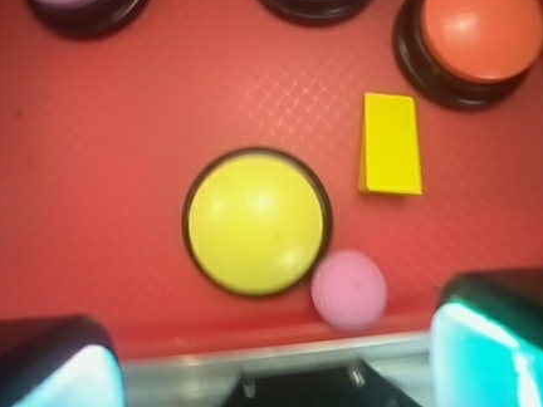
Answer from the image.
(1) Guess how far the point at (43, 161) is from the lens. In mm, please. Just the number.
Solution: 253
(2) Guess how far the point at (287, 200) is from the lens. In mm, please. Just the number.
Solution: 216
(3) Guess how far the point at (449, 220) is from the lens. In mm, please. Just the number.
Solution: 245
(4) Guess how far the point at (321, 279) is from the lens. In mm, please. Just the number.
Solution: 219
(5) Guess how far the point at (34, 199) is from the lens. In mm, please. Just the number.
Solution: 252
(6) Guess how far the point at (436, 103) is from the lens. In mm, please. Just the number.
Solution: 249
